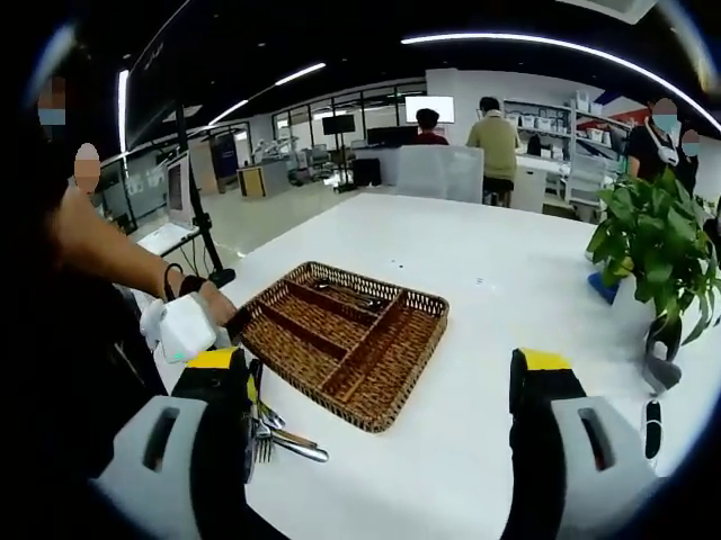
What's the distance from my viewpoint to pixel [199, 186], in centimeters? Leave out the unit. 483.7
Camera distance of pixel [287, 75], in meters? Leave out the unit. 3.751
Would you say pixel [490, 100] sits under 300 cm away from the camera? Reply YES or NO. YES
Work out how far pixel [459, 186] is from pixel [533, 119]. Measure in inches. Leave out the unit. 161.4
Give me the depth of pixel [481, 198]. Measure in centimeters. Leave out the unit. 100.8
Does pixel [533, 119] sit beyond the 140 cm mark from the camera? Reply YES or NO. YES
